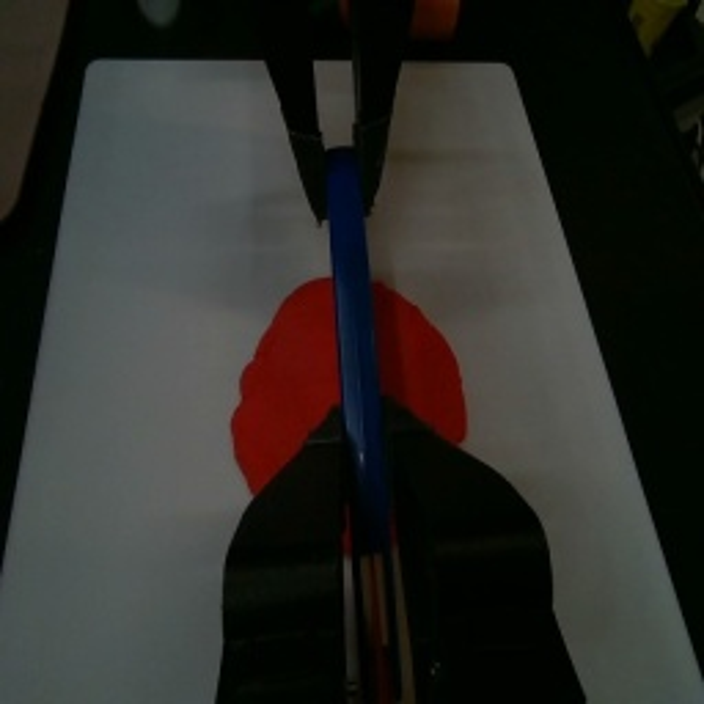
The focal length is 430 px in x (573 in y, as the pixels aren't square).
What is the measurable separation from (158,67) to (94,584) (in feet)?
0.731

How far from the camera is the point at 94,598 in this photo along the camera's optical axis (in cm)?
16.8

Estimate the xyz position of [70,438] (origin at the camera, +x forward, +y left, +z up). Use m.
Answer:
(0.187, 0.124, -0.027)

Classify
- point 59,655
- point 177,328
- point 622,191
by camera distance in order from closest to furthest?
point 59,655
point 177,328
point 622,191

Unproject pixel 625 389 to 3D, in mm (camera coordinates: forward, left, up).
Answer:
(225, -143, -12)

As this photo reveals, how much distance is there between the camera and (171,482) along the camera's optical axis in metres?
0.185

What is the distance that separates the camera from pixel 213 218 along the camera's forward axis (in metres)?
0.232

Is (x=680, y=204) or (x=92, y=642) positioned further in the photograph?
(x=680, y=204)

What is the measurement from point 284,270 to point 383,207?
0.210 feet

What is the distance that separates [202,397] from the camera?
19.9 cm

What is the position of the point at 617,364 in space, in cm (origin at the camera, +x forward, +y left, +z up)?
(22.9, -14.1, -0.3)

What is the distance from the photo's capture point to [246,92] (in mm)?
263

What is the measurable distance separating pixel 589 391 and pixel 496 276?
6.6 cm

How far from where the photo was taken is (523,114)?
0.922 ft

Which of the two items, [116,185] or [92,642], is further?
[116,185]

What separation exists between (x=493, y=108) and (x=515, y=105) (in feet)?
0.052

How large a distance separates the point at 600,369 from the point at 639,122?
15.6 cm

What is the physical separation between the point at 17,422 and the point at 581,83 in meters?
0.367

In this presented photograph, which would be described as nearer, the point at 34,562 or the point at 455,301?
the point at 34,562

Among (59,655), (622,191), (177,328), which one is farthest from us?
(622,191)

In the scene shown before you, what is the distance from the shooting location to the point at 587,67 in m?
0.305

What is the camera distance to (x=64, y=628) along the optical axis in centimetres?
16.4

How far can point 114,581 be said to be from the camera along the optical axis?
0.560 feet
